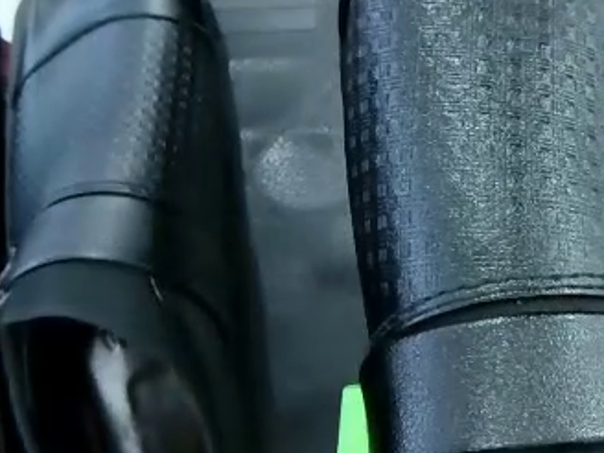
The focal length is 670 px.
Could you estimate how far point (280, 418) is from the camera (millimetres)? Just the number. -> 260
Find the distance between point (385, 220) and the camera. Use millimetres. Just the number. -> 119
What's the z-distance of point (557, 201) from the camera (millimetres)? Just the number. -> 106
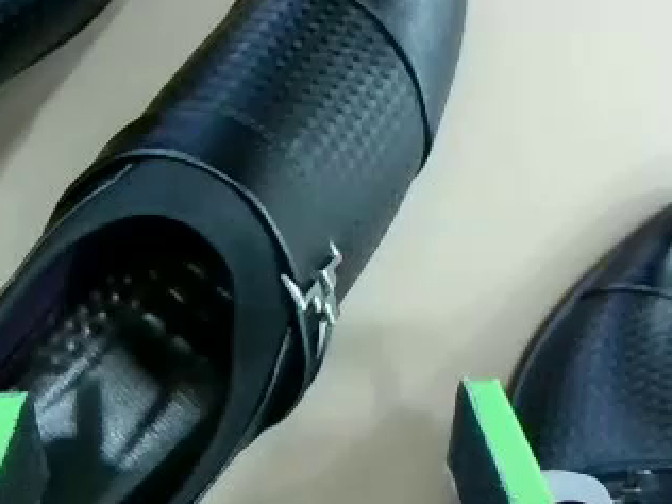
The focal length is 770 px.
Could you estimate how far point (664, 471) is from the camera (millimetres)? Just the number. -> 228
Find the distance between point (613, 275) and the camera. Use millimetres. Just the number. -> 280
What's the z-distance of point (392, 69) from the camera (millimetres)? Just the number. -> 235
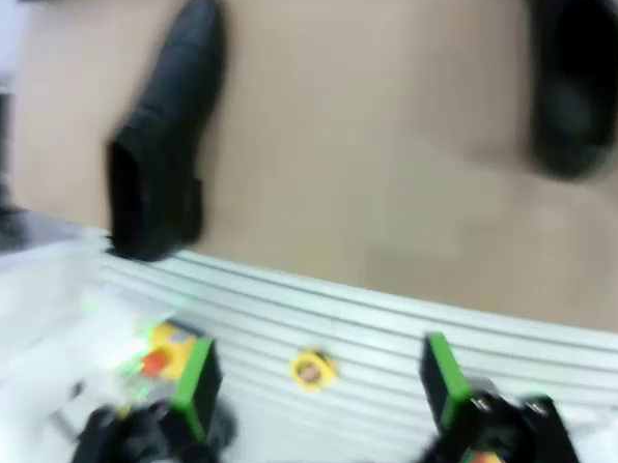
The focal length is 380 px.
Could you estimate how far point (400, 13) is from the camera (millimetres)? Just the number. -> 275
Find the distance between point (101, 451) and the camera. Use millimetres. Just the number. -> 74
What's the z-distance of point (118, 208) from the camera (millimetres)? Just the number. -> 319
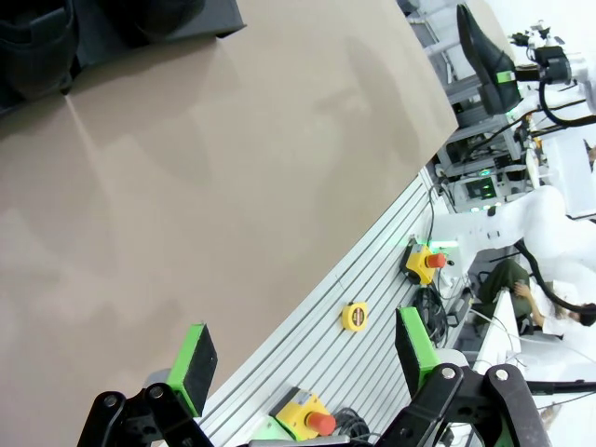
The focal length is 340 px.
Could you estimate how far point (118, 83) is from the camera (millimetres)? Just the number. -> 319
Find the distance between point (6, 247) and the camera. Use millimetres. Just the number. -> 229
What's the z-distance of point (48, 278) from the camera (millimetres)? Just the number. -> 255
